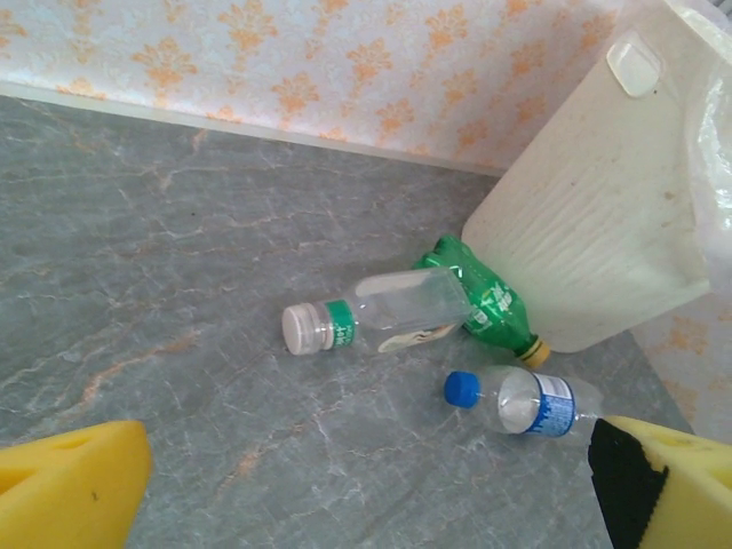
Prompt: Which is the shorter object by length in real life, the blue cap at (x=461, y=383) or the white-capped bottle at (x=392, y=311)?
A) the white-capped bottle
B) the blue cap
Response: B

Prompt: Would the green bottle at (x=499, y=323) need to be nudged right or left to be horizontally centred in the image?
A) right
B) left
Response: B

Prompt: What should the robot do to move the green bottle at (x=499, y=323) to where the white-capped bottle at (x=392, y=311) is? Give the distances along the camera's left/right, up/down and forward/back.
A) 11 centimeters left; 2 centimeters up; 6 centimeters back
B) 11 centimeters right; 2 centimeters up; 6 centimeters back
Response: A

